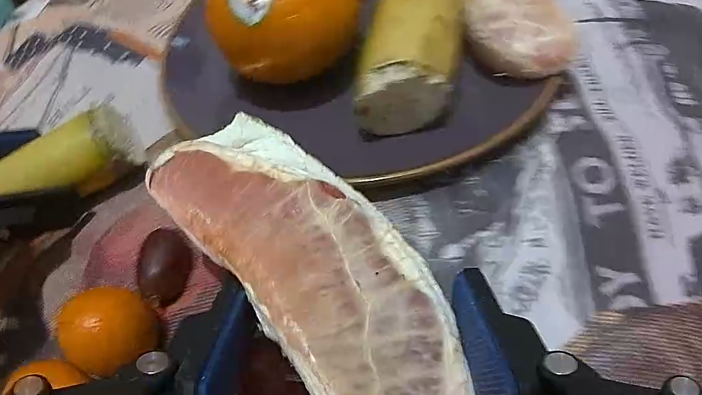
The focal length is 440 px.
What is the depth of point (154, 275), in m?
0.133
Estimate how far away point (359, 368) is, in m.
0.081
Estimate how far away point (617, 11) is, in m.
0.192
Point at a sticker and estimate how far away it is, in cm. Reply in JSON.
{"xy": [249, 0], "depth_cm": 15.6}
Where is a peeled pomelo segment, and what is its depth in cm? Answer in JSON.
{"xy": [355, 308], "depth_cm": 8.6}
